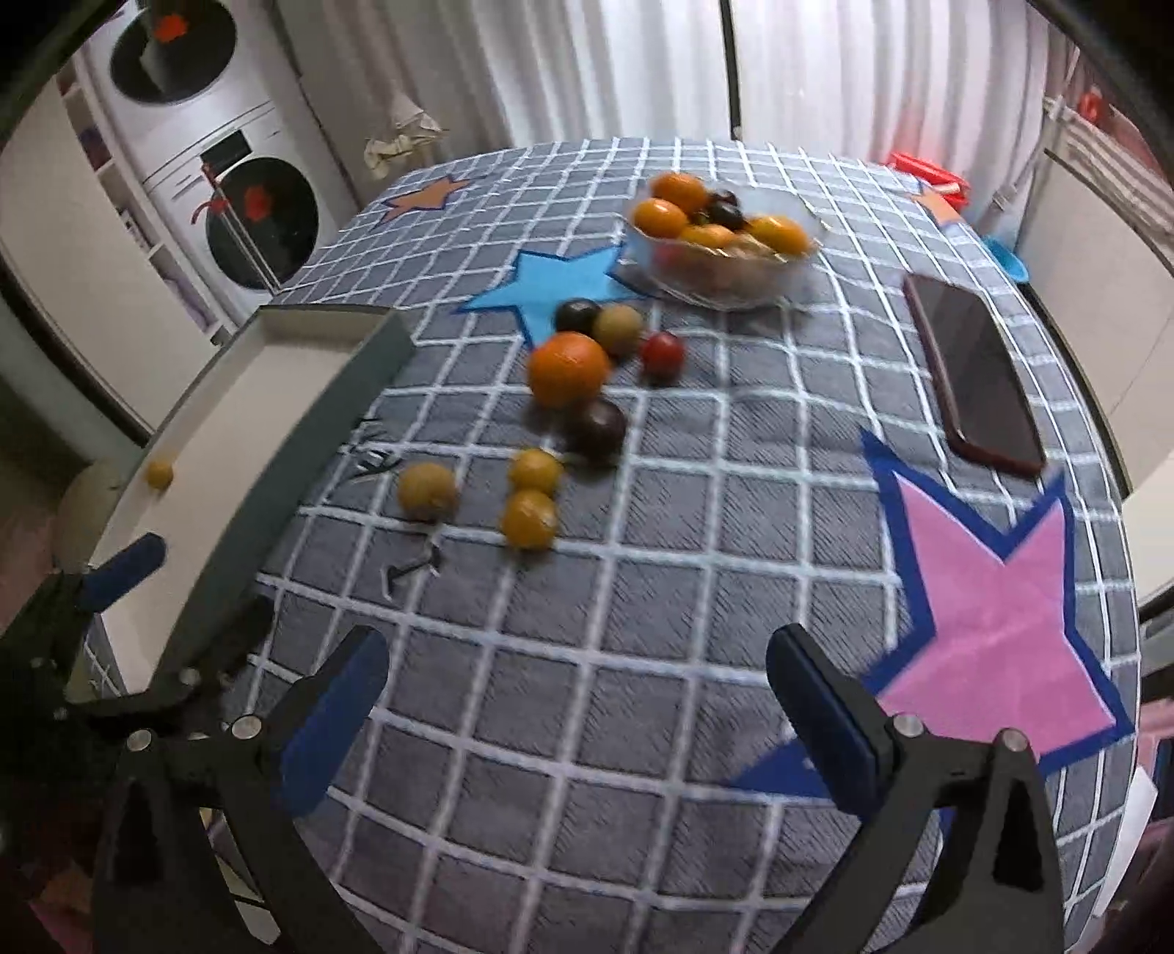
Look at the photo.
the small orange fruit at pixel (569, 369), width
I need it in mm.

about 37 mm

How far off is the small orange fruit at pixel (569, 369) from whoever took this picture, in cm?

about 19.5 cm

